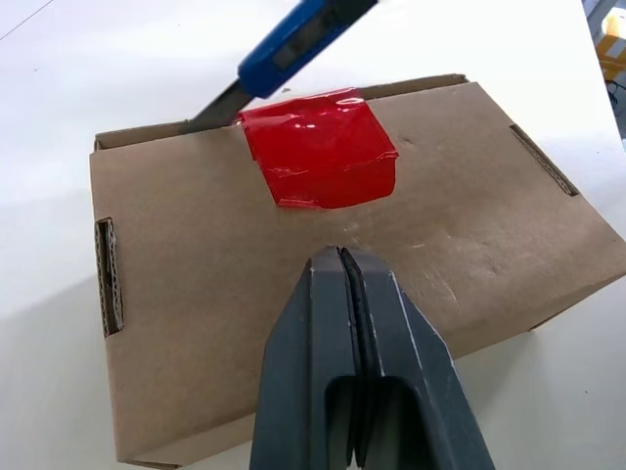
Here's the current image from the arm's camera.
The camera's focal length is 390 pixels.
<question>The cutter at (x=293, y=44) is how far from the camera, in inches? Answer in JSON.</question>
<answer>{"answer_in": 4.4}</answer>
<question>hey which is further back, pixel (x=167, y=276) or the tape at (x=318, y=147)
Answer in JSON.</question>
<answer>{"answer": "tape at (x=318, y=147)"}</answer>
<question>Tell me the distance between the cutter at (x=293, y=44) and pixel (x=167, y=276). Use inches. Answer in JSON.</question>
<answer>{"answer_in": 3.0}</answer>
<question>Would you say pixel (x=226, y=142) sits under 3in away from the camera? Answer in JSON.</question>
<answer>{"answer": false}</answer>
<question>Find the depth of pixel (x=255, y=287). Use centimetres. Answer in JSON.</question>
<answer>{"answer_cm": 10.2}</answer>
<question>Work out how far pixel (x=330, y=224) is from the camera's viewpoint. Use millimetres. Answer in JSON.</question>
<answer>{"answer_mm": 116}</answer>
